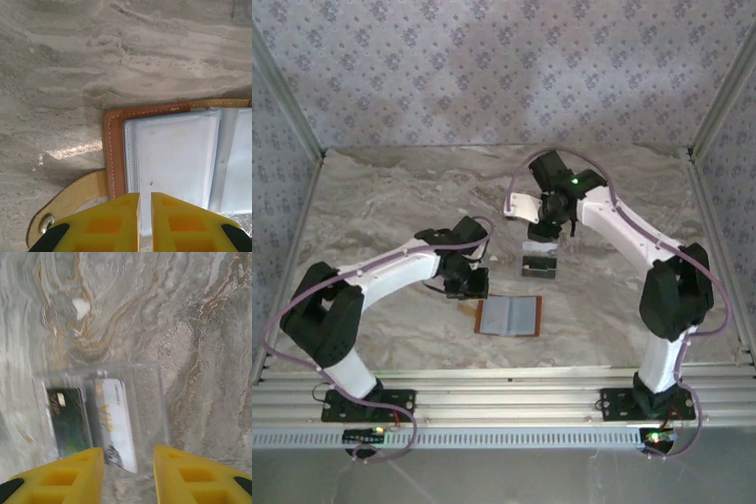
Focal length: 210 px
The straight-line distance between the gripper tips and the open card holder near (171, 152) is 4.7 cm.
